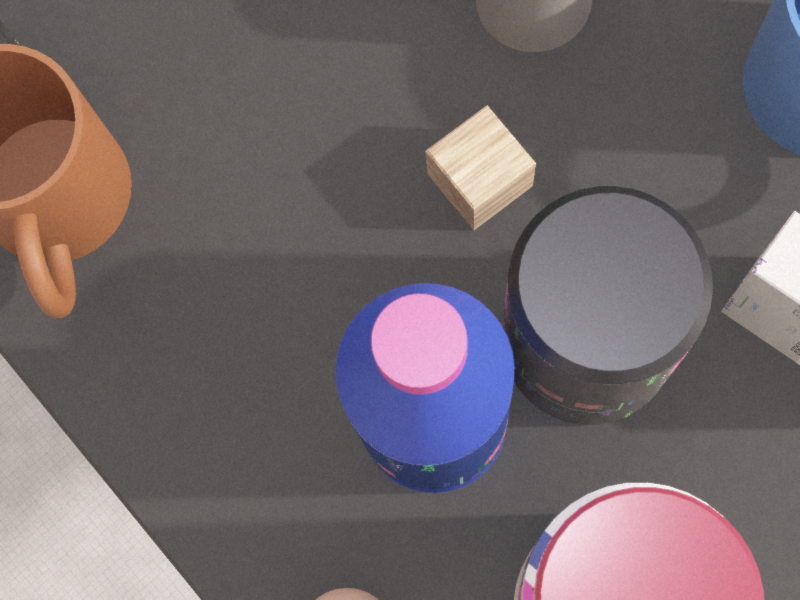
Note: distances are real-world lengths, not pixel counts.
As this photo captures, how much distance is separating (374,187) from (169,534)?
17.7 cm

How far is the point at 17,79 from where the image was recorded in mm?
604

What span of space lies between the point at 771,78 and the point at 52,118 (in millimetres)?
319

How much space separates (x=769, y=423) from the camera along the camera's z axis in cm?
60.7

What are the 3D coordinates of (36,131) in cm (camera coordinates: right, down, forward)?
(-16.6, -7.7, 65.1)

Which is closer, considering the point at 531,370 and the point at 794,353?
the point at 531,370

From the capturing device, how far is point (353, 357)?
1.602ft

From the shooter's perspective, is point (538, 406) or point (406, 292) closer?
point (406, 292)

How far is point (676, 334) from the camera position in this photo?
50.7cm

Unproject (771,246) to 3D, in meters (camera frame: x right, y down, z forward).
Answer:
(0.144, -0.021, 0.552)

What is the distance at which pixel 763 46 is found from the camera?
598mm

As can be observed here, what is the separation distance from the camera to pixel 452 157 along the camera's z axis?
607 millimetres

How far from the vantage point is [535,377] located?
55.3 cm

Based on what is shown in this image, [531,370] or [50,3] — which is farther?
[50,3]

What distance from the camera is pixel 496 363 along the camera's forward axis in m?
0.49

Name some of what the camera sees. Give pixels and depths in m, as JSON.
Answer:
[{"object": "cube", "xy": [480, 167], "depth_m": 0.605}, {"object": "bottle", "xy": [427, 385], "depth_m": 0.446}]

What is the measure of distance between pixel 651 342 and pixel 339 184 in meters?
0.19

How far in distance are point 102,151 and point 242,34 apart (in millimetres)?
103
